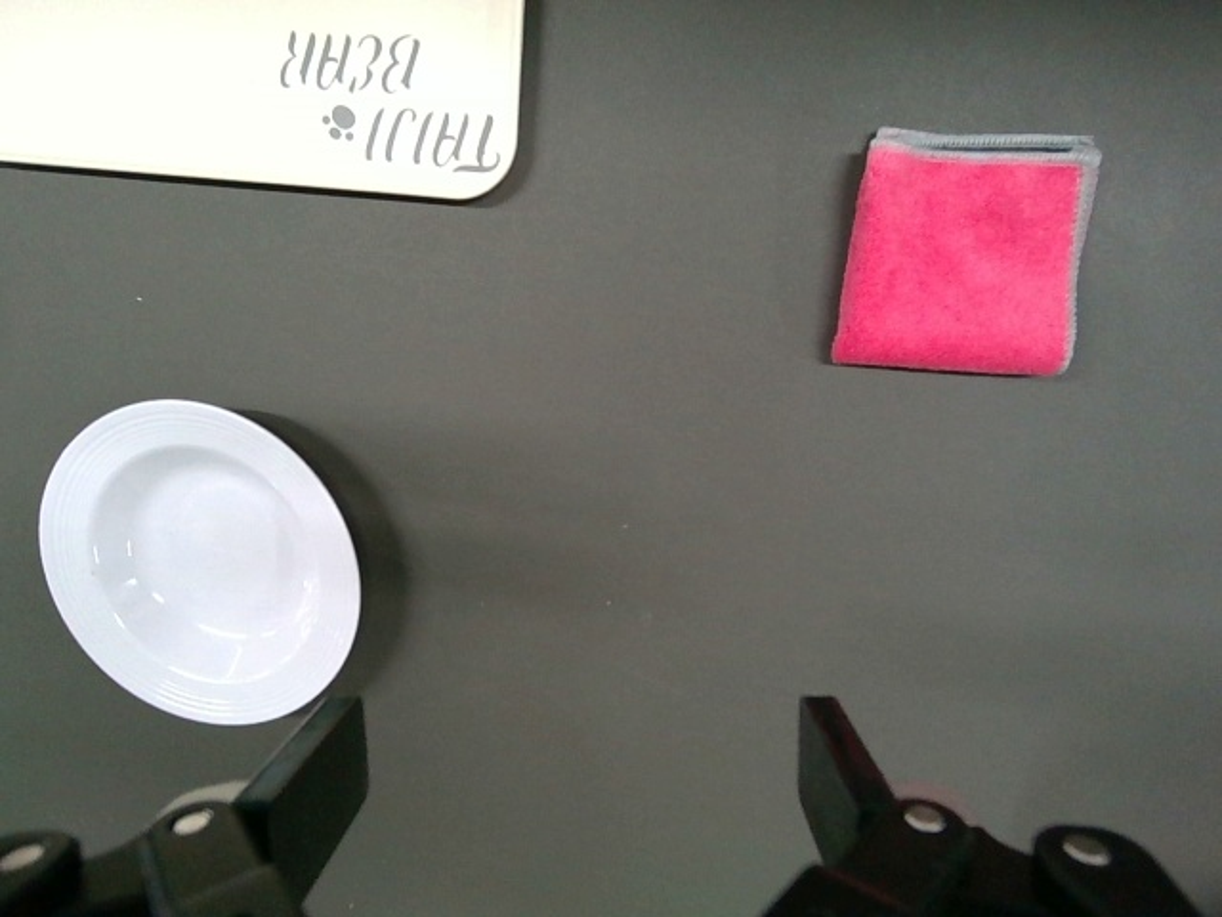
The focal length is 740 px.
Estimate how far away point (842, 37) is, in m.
0.381
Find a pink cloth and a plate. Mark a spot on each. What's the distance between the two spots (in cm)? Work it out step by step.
Pink cloth: pixel (969, 228), depth ~ 38.0 cm
Plate: pixel (201, 572), depth ~ 48.9 cm
Difference across the image ~ 49.9 cm
Depth difference = 48.9 - 38.0 = 10.9 cm
Distance = sqrt(difference across the image**2 + depth difference**2) = sqrt(49.9**2 + 10.9**2) = 51.1 cm
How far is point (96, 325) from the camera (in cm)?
47.1
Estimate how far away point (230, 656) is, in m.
0.491
